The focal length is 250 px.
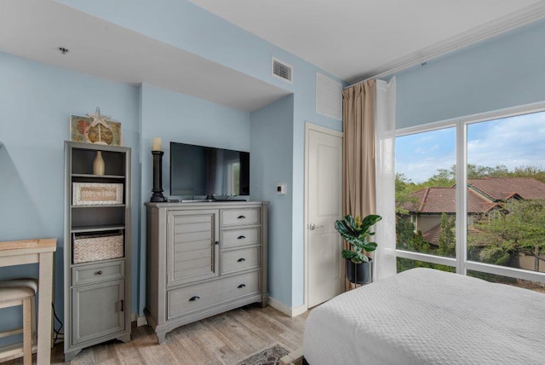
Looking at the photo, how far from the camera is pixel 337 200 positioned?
3221mm

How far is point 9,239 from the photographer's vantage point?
2023 millimetres

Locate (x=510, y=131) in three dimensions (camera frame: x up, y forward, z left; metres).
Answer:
(0.47, 2.34, -2.21)

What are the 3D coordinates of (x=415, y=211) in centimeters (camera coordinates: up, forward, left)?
(-34, 295, -168)

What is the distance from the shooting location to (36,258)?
1724 millimetres

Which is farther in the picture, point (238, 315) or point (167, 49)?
point (238, 315)

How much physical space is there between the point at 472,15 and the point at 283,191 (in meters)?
2.29

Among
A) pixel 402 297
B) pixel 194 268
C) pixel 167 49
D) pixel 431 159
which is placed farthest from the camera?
pixel 431 159

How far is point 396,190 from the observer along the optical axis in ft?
10.2

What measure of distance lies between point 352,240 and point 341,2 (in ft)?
7.37

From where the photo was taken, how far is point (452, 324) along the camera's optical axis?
1177 millimetres

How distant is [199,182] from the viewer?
8.87ft

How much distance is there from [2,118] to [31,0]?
110 centimetres

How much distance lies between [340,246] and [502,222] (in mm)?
1618

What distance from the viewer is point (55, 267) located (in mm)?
2191

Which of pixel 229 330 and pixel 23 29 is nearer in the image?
pixel 23 29

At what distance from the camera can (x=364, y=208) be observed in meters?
3.00

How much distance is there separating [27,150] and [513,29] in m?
4.28

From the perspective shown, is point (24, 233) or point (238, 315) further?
point (238, 315)

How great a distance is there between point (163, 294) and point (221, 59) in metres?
2.10

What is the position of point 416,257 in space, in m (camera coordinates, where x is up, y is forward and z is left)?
(-0.86, 2.88, -1.65)

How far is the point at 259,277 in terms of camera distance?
9.39 ft

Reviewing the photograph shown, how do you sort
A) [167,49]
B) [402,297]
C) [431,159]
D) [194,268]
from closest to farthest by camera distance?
[402,297] → [167,49] → [194,268] → [431,159]
